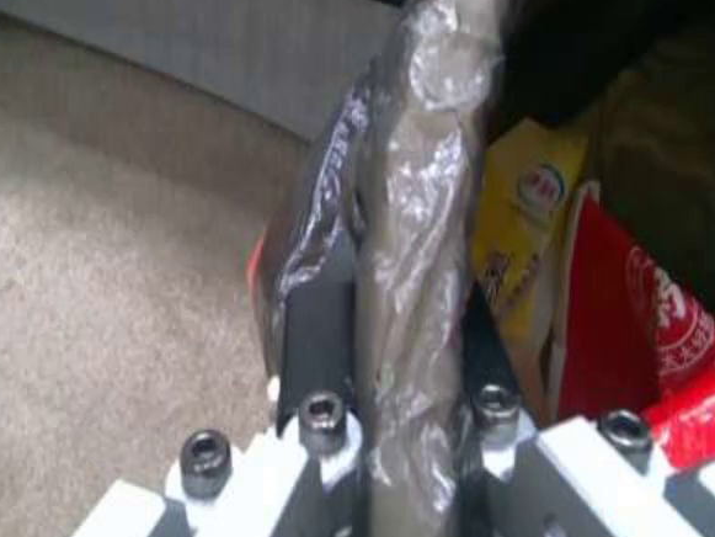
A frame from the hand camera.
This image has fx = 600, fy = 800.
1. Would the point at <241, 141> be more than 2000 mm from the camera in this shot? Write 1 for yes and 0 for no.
0
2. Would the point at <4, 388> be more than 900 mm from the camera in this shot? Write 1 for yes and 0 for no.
0
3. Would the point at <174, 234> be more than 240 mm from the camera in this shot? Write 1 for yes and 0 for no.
1
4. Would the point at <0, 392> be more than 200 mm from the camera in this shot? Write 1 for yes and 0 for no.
1
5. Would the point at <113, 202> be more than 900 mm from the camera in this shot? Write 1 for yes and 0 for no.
0
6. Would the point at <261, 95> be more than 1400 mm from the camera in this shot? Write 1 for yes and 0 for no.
0
